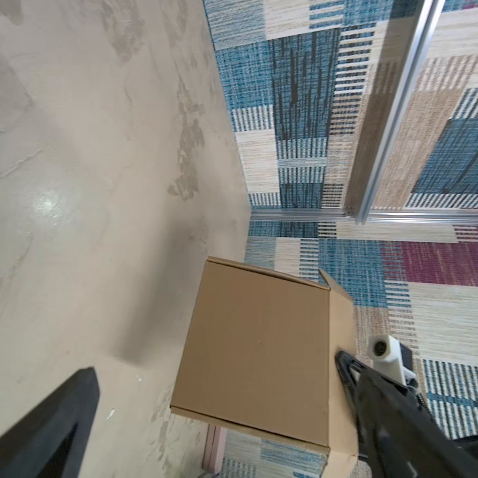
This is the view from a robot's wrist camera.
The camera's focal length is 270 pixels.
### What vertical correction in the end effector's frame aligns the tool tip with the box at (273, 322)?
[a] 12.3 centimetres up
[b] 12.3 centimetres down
[b] 12.3 centimetres down

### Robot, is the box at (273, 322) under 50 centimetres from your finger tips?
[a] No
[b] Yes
[b] Yes

